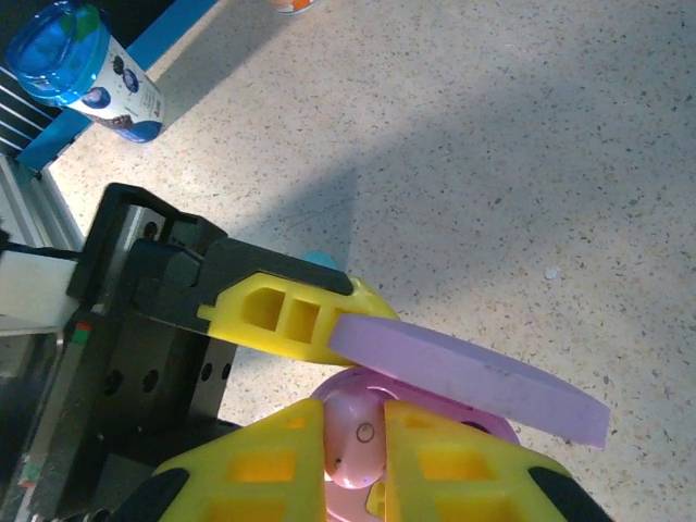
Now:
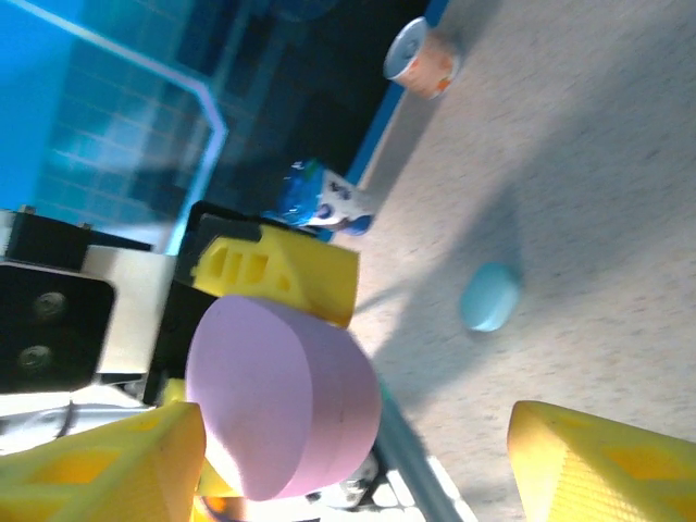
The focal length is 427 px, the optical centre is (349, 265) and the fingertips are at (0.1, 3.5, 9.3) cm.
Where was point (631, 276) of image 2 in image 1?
[451, 311]
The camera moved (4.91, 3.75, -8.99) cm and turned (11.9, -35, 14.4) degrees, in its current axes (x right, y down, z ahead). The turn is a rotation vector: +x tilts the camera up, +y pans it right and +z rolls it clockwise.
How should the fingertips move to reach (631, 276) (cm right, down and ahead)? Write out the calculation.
Match in image 1: (451, 311)
Lens distortion: small
Without the rotation = (451, 311) rotated by (-11.9, 35, -14.4) degrees = (877, 365)
Parallax in x = 877 − 631 = 246 px
Pixels from centre = 877 − 349 = 528 px
Depth = (focal length × move right − pixels from centre × move ahead) ÷ parallax = (427 × 4.91 − 528 × (-8.99)) ÷ 246 = (2096.57 − (-4746.72)) ÷ 246 = 6843.29 ÷ 246 = 27.8 cm
Right of the camera ≈ 18.6 cm
Down from the camera ≈ 0.7 cm
From the fingertips = (right, down, depth) − fingertips = (18.6, 0.7, 27.8) − (0.1, 3.5, 9.3) = (18.5, -2.8, 18.5) cm
Between the fingers? no
